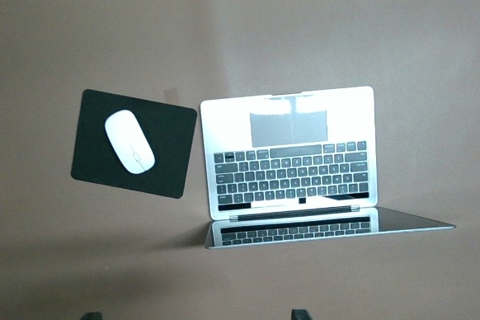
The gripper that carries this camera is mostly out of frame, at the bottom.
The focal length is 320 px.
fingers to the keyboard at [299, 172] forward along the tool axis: 41 cm
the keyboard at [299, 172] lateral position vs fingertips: 15 cm right
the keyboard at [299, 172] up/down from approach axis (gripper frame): 7 cm up
